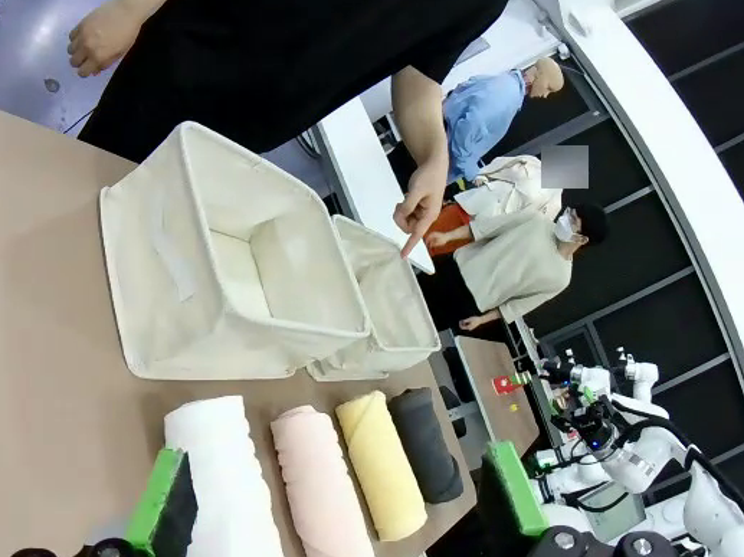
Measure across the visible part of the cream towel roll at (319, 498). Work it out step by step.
Physical size ≈ 7.6 cm
Endpoints: (290, 508), (355, 488)
Apparent size = √((355 - 290)² + (508 - 488)²) = 68 px
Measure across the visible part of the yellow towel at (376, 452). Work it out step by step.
Physical size ≈ 20.7 cm
Endpoints: (357, 399), (407, 536)
Apparent size = √((407 - 357)² + (536 - 399)²) = 146 px
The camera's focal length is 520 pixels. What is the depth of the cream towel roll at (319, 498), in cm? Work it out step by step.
Distance = focal length × physical size / apparent size = 520 × 7.6 / 68 = 58.1 cm
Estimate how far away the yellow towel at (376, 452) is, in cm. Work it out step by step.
Distance = focal length × physical size / apparent size = 520 × 20.7 / 146 = 73.7 cm
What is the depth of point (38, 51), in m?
1.64
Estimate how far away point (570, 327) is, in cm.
371.1
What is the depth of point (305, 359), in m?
0.64
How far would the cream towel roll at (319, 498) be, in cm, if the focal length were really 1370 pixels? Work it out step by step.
Distance = focal length × physical size / apparent size = 1370 × 7.6 / 68 = 153.1 cm
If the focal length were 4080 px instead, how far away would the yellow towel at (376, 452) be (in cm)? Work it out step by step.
Distance = focal length × physical size / apparent size = 4080 × 20.7 / 146 = 578.5 cm
